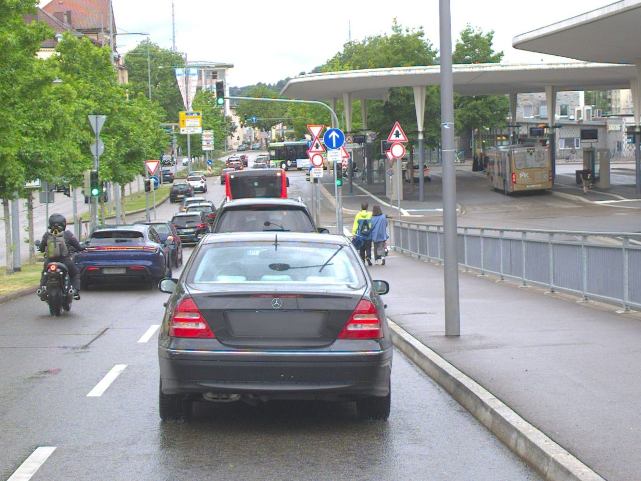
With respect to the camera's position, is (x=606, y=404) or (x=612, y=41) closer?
(x=606, y=404)

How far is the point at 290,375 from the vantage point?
35.2 feet

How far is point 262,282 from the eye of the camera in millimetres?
11144

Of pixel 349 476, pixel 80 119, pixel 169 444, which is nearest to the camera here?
pixel 349 476

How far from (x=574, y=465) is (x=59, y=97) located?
114ft

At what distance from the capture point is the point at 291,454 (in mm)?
10323

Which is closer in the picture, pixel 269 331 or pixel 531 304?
pixel 269 331

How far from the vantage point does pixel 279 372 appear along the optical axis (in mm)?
10743

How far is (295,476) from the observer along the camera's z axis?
30.8 ft

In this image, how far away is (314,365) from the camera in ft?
35.2

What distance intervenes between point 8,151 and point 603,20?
21.0 meters

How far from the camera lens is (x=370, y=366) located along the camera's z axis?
10812 mm

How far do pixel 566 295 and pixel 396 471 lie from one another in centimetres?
1513

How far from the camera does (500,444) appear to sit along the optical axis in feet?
35.3

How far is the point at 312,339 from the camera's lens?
10.8m

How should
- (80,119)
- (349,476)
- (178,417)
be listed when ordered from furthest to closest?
(80,119), (178,417), (349,476)

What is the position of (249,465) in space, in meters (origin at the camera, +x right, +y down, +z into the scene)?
(-0.44, 1.37, 9.89)

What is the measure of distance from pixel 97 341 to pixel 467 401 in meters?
7.56

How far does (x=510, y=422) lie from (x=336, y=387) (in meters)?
1.22

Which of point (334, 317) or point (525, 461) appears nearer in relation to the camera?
point (525, 461)

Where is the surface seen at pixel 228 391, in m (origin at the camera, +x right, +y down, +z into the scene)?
(-0.62, 1.01, 10.86)

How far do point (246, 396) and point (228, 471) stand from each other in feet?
3.33

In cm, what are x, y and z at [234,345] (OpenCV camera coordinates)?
(-57, 70, 1078)
